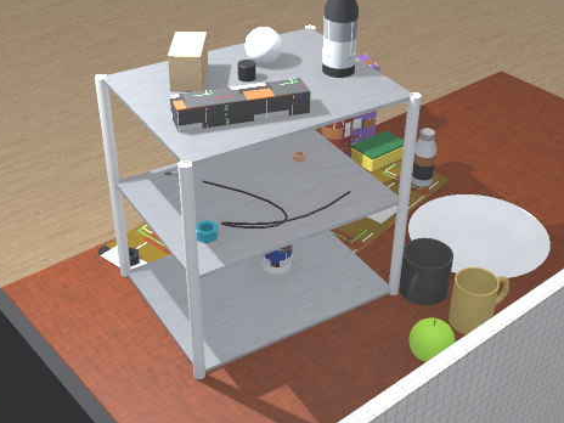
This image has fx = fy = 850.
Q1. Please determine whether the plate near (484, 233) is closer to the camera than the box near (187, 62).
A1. no

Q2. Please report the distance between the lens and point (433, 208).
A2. The camera is 1.64 m from point (433, 208).

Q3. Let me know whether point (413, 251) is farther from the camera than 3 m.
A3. no

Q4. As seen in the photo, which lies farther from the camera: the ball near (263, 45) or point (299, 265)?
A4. Point (299, 265) is the more distant one.

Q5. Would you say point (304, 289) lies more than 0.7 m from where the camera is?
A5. yes

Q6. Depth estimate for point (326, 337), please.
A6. 1.37 m from the camera.

